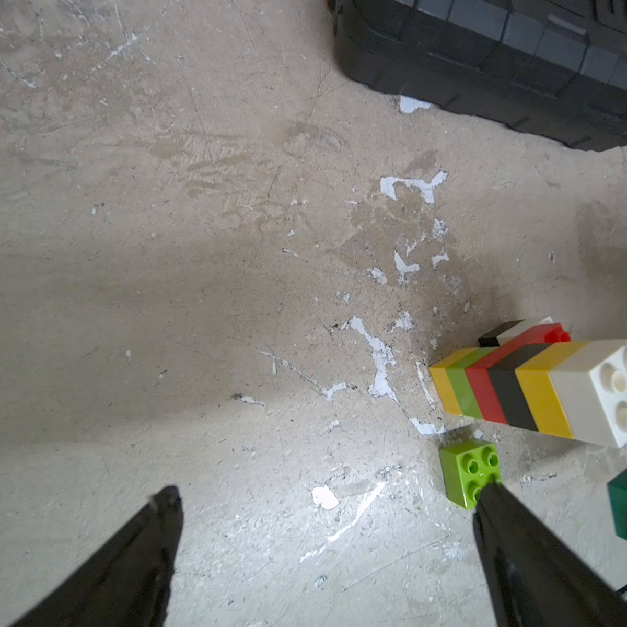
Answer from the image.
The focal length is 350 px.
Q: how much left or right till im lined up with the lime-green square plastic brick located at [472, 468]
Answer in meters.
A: right by 0.086 m
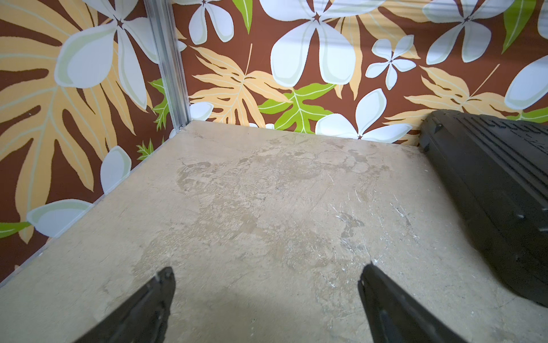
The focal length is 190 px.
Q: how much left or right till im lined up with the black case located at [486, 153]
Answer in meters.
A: right by 0.307 m
